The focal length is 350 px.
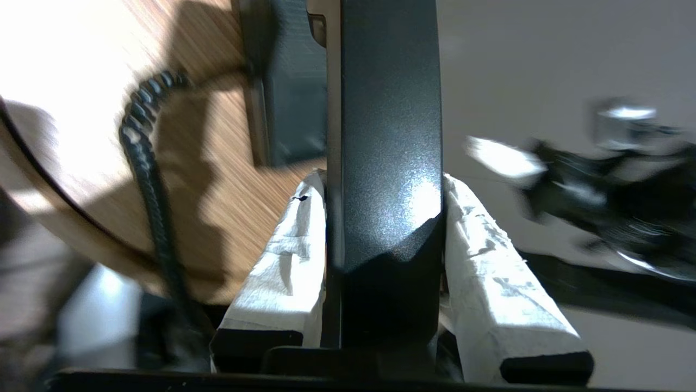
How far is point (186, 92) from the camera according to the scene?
0.24m

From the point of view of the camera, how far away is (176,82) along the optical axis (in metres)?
0.23
